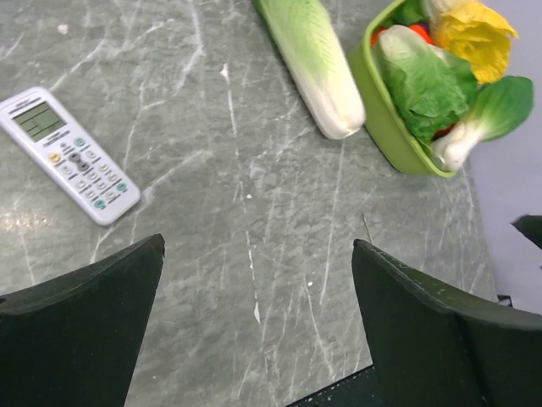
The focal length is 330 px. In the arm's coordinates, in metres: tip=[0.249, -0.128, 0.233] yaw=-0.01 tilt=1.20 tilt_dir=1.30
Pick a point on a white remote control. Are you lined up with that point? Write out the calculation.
White remote control: pixel (35, 118)
Spot straight below the gripper: (140, 266)
Gap right in the image ≈ -0.106 m
Gap up in the image ≈ 0.120 m
Image right, in the arm's axes = (cos(yaw), sin(yaw)) = (cos(-0.01), sin(-0.01)) = (1.000, -0.010)
Image up, in the arm's axes = (-sin(yaw), cos(yaw)) = (0.010, 1.000)
Move = gap right · image right + gap up · image up = -0.106 · (1.000, -0.010) + 0.120 · (0.010, 1.000) = (-0.105, 0.121) m
Goal = tip + move = (0.249, -0.128) + (-0.105, 0.121) = (0.144, -0.007) m
Length of the move = √((-0.105)² + 0.121²) = 0.160 m
Lined up (within 0.02 m)? 0.160 ≥ 0.02, so no
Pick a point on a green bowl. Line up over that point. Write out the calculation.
Green bowl: pixel (405, 154)
Spot straight below the gripper: (140, 266)
Gap right in the image ≈ 0.369 m
Gap up in the image ≈ 0.188 m
Image right, in the arm's axes = (cos(yaw), sin(yaw)) = (cos(-0.01), sin(-0.01)) = (1.000, -0.010)
Image up, in the arm's axes = (-sin(yaw), cos(yaw)) = (0.010, 1.000)
Move = gap right · image right + gap up · image up = 0.369 · (1.000, -0.010) + 0.188 · (0.010, 1.000) = (0.371, 0.184) m
Goal = tip + move = (0.249, -0.128) + (0.371, 0.184) = (0.620, 0.056) m
Length of the move = √(0.371² + 0.184²) = 0.414 m
Lined up to begin with (within 0.02 m)? 0.414 ≥ 0.02, so no
